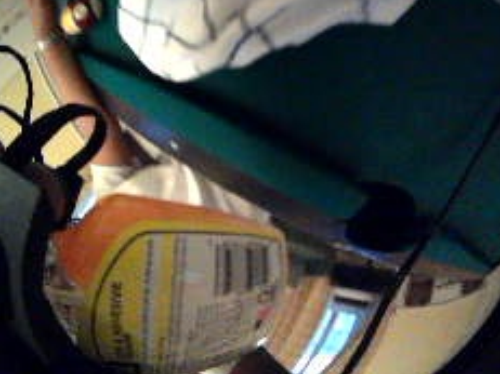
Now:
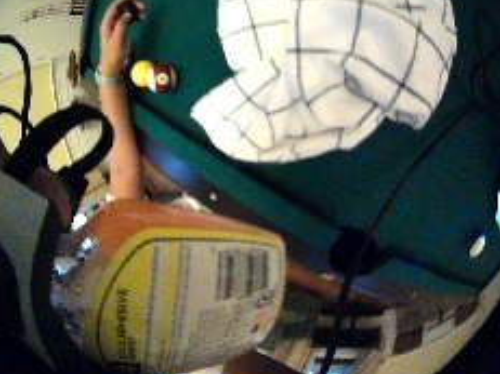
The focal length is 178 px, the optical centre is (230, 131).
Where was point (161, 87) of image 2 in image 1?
[82, 22]
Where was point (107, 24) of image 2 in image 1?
out of view
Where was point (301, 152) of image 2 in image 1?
[266, 35]
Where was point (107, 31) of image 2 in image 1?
out of view
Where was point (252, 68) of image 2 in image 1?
out of view
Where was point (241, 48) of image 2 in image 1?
out of view
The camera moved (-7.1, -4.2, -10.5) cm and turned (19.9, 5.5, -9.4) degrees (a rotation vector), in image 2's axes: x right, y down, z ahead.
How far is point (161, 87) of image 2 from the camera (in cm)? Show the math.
In image 1: (82, 22)
Lens distortion: too large to triangulate
Depth ≈ 27.3 cm
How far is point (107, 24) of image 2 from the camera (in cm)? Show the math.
In image 1: out of view, so can't triangulate
Depth ≈ 24.0 cm
